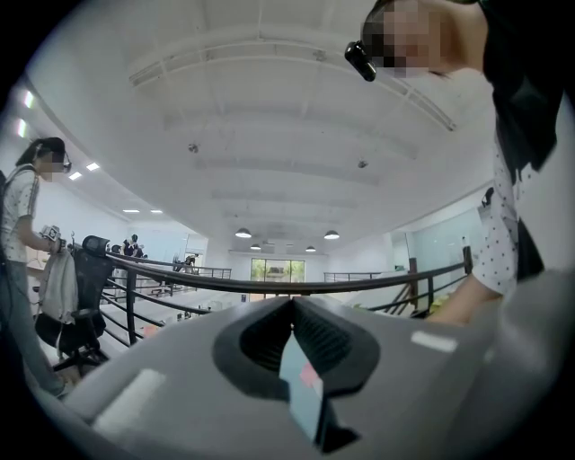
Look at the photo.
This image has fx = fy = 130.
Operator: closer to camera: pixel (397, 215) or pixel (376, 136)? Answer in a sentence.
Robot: Between pixel (376, 136) and pixel (397, 215), the nearer to the camera turns out to be pixel (376, 136).
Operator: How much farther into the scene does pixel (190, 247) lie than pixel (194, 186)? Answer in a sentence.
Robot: Pixel (190, 247) is more remote from the camera than pixel (194, 186) by 1.38 meters.
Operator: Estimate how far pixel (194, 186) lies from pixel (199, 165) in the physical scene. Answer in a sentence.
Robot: The segment joining pixel (199, 165) and pixel (194, 186) has a length of 0.89 meters.
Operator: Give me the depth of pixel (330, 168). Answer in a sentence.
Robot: In camera coordinates, pixel (330, 168) has a depth of 3.63 meters.
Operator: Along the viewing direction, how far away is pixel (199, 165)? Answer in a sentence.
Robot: Pixel (199, 165) appears at a camera distance of 3.27 meters.
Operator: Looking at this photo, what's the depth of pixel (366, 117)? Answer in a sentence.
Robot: From the lens, pixel (366, 117) is about 2.00 meters away.
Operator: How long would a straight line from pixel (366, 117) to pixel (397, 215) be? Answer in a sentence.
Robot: The segment joining pixel (366, 117) and pixel (397, 215) has a length of 2.92 meters.
